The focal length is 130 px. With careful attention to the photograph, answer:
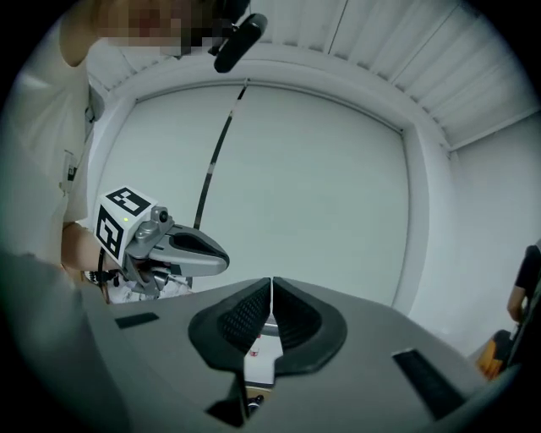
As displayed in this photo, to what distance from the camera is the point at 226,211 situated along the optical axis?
84.6cm

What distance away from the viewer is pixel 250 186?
2.831ft

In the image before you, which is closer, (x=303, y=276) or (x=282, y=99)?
(x=303, y=276)

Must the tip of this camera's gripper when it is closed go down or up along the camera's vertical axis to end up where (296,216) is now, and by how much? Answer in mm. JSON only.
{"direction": "up", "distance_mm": 49}

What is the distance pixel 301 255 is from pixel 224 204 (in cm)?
63.5

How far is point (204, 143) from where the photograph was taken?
2.900 feet

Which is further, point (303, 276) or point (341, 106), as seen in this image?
point (341, 106)

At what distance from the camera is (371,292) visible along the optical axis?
817 mm

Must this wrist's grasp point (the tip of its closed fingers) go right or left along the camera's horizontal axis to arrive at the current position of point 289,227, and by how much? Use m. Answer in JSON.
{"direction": "right", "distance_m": 0.122}

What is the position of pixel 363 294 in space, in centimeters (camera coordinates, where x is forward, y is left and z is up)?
(81.4, -74.1, -64.9)

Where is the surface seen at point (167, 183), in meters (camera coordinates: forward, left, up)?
(0.851, 0.849, 0.256)

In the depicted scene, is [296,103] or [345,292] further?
[296,103]

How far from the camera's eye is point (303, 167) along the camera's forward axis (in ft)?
2.90

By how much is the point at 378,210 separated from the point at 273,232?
885mm

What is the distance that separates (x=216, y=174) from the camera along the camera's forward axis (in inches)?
34.06

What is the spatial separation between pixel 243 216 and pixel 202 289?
24.63 inches

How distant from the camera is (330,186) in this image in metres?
0.88

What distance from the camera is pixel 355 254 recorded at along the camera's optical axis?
0.84m

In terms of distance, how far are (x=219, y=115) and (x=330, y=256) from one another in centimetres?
146.9

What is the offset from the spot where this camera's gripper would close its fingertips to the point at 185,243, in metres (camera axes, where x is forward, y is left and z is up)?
(0.083, 0.140, 0.006)

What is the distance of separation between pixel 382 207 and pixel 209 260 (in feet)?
4.12

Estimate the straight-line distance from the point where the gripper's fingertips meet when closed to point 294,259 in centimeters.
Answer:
77.7

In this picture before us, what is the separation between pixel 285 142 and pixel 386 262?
1312 millimetres

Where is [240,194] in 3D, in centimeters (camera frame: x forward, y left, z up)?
(85.7, 22.0, 14.7)

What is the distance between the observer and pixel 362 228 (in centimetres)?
86.2
